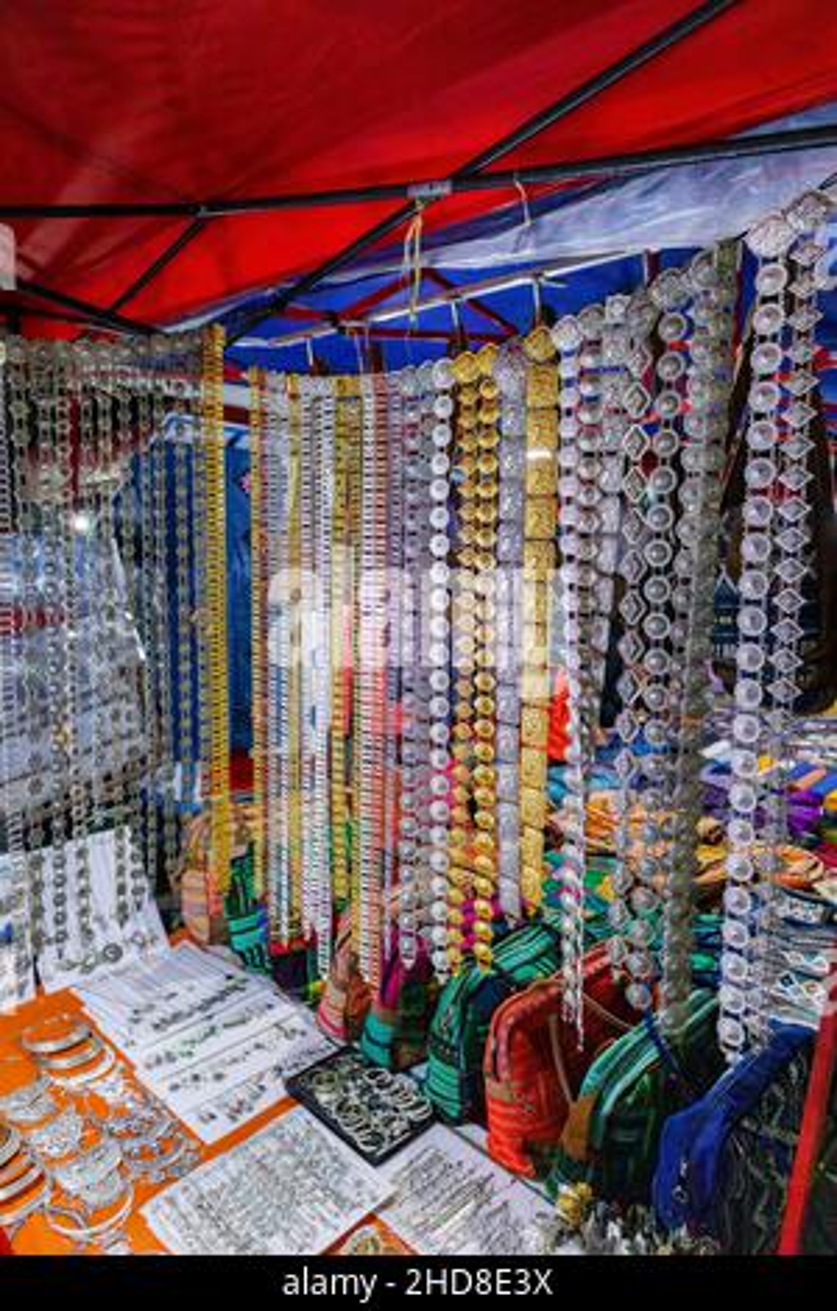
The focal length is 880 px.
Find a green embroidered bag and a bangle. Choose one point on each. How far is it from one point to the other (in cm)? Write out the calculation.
Green embroidered bag: at (475, 1016), depth: about 91.7 cm
Bangle: at (87, 1228), depth: about 84.1 cm
Difference across the image: about 41.3 cm
Depth difference = 91.7 - 84.1 = 7.6 cm
Total distance = sqrt(difference across the image^2 + depth difference^2) = sqrt(41.3^2 + 7.6^2) = 42.0 cm
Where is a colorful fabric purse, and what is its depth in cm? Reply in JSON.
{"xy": [545, 1061], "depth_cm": 85.9}
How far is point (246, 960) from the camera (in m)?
1.22
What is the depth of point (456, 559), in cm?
88.6
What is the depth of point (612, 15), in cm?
53.2
